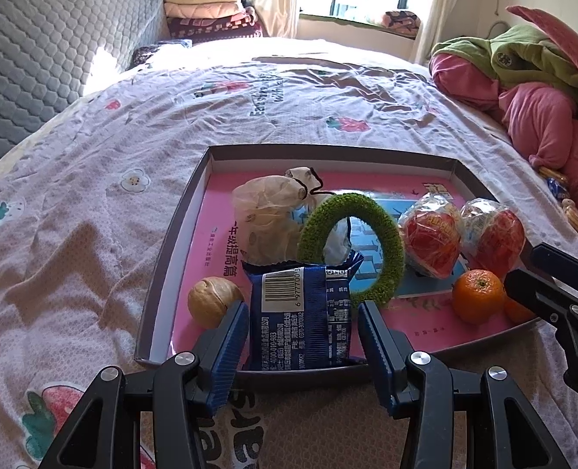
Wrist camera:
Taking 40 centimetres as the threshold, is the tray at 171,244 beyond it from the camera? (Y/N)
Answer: N
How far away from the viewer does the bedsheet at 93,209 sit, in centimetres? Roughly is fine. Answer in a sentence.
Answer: The estimated depth of the bedsheet at 93,209 from the camera is 20 centimetres.
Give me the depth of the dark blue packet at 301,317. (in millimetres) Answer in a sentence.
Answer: Seen from the camera, the dark blue packet at 301,317 lies at a depth of 125 millimetres.
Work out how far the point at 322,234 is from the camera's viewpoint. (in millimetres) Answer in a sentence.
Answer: Relative to the camera, the point at 322,234 sits at a depth of 164 millimetres.
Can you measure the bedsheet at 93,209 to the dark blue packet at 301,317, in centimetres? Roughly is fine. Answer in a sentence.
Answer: The bedsheet at 93,209 and the dark blue packet at 301,317 sit about 22 centimetres from each other.
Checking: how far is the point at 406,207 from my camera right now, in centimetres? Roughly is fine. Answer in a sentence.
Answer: The depth of the point at 406,207 is 25 centimetres.
